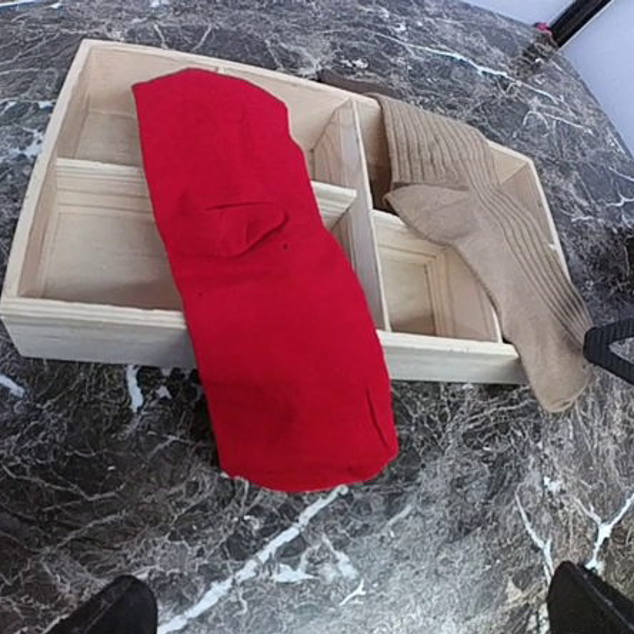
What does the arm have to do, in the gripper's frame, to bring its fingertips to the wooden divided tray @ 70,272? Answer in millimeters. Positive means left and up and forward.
134, 30, 147
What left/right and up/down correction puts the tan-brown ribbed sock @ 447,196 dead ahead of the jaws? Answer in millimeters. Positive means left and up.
-58, 53
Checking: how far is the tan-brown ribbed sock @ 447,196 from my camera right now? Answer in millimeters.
266
